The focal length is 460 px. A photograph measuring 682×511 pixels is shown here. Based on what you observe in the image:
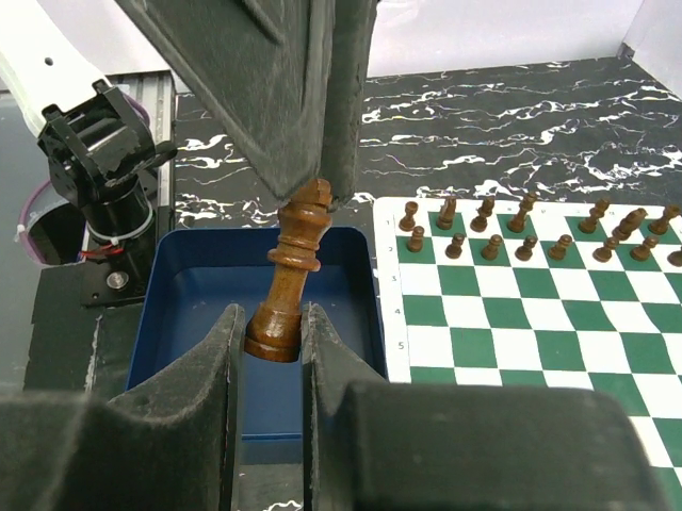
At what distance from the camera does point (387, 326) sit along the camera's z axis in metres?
0.41

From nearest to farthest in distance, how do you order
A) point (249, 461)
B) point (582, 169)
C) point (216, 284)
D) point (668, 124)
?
point (249, 461) < point (216, 284) < point (582, 169) < point (668, 124)

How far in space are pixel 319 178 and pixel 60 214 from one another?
459 mm

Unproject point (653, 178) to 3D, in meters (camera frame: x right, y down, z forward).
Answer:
(0.366, -0.091, 0.574)

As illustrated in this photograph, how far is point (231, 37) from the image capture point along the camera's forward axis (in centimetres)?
10.5

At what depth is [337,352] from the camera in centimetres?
10.0

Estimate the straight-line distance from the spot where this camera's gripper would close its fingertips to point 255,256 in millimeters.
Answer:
292

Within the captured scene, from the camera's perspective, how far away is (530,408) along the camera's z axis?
0.04 meters

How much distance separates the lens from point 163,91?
2.122 ft

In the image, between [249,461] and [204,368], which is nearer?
[204,368]

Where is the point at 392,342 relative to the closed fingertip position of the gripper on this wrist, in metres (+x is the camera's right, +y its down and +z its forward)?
(0.065, 0.056, 0.256)

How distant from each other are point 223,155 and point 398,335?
0.31 meters

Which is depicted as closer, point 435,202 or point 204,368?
point 204,368

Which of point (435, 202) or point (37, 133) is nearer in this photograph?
point (37, 133)

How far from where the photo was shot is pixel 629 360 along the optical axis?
410mm

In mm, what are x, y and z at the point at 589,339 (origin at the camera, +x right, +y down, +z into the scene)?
(216, 73, 421)

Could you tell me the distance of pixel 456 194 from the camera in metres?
0.54

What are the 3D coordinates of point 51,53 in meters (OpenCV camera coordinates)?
(-0.224, -0.156, 0.338)

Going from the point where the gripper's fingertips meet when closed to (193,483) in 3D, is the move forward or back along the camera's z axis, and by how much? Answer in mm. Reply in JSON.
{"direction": "back", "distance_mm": 80}

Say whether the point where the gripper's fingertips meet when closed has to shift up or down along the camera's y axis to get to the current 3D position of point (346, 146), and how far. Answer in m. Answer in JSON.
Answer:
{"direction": "up", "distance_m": 0.052}

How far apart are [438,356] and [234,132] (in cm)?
33.1

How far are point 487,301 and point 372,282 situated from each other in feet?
0.41

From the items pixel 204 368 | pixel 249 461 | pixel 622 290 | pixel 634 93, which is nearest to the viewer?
pixel 204 368

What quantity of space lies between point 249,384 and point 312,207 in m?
0.27

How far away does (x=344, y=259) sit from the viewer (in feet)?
1.45

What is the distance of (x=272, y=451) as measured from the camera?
0.31 metres

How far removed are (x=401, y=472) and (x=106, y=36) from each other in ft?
2.40
